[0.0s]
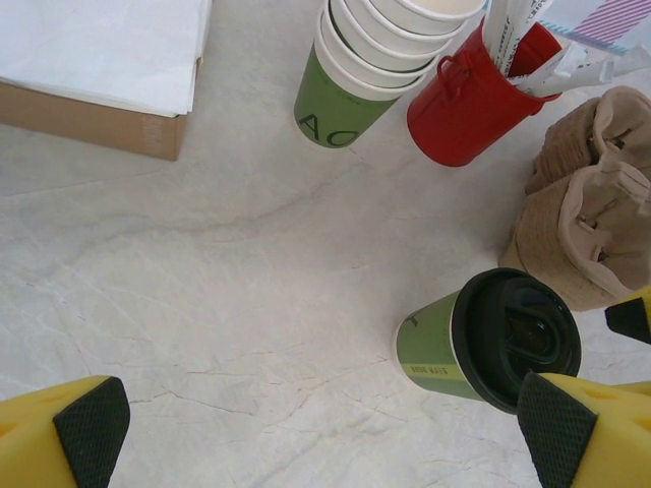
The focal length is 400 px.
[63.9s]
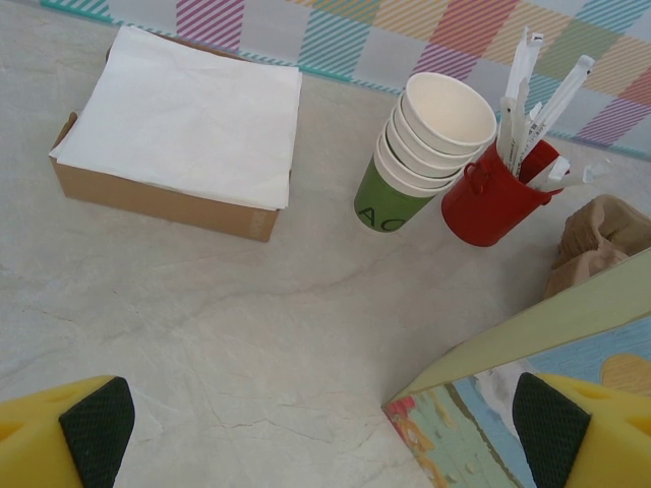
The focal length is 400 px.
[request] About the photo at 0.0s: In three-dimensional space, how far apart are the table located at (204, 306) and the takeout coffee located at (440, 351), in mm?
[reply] I get 167 millimeters.
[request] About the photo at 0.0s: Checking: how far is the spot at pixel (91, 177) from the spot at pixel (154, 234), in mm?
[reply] I'd say 63 millimeters.
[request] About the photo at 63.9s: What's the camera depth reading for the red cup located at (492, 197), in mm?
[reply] Depth: 443 millimeters.
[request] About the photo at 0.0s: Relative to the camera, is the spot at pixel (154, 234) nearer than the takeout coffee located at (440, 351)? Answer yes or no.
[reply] No.
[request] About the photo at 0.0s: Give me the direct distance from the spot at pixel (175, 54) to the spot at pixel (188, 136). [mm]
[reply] Straight line: 69 millimeters.
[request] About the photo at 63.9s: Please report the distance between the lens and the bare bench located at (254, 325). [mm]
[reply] It's 379 millimeters away.
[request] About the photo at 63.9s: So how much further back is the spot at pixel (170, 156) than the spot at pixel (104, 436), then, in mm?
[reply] The spot at pixel (170, 156) is 290 millimeters farther back.
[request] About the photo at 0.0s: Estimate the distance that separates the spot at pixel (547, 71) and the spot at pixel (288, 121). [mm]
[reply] approx 209 millimeters
